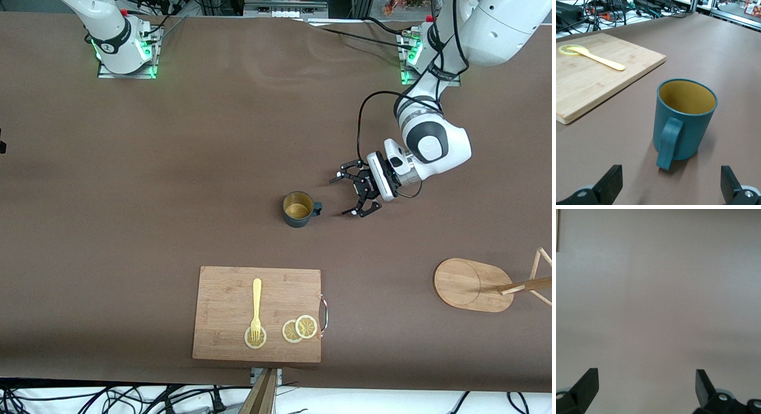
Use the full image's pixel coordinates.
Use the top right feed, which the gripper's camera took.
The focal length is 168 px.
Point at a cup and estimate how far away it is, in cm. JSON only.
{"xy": [684, 121], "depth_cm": 19.4}
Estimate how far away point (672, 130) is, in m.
0.184
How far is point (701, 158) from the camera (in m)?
0.261
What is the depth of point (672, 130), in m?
0.184
